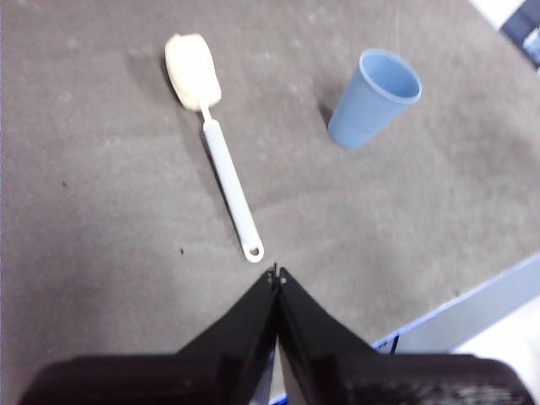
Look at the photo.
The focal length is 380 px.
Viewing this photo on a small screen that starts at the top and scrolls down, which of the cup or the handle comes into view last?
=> The handle
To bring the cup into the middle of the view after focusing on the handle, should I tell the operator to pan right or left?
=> Right
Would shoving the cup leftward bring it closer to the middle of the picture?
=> Yes
